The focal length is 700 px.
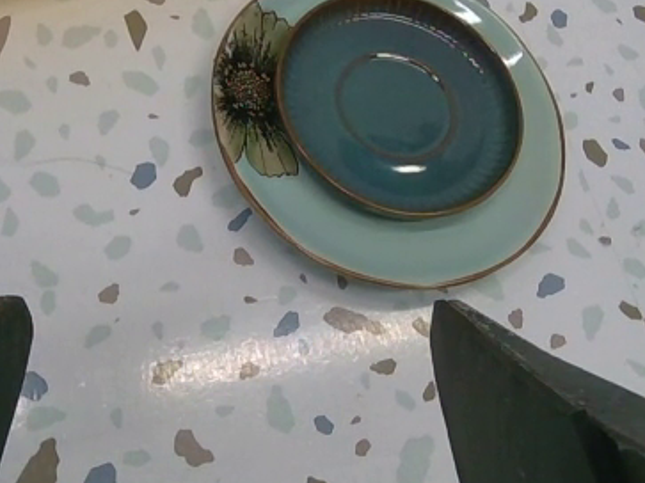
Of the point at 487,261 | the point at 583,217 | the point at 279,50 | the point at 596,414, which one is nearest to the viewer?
the point at 596,414

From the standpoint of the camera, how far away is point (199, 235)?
0.341m

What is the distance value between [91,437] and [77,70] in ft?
0.615

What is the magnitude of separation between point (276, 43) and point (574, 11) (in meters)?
0.216

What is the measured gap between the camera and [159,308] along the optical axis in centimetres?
32.4

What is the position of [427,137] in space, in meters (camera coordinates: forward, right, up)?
(0.381, 0.057, 0.057)

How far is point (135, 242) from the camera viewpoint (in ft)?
1.087

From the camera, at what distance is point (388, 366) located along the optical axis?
344mm

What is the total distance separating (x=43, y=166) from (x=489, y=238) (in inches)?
8.94

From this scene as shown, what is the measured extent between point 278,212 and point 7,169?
134mm

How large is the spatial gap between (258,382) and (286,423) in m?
0.022

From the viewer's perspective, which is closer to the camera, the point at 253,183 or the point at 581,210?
the point at 253,183

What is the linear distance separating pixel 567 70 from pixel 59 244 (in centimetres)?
32.5

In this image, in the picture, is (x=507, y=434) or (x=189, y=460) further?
(x=189, y=460)

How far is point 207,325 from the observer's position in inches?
12.86

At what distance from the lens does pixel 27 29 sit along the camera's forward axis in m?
0.355

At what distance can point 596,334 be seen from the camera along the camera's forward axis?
0.381m

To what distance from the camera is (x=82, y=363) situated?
30.6 centimetres

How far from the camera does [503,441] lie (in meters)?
0.109

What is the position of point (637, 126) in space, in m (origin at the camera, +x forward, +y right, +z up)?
(0.442, 0.195, 0.072)

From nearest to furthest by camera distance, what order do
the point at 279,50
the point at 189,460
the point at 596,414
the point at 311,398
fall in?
the point at 596,414
the point at 189,460
the point at 311,398
the point at 279,50

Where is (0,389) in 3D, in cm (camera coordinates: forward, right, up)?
(12.9, -6.1, -2.8)

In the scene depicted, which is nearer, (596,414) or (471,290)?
(596,414)
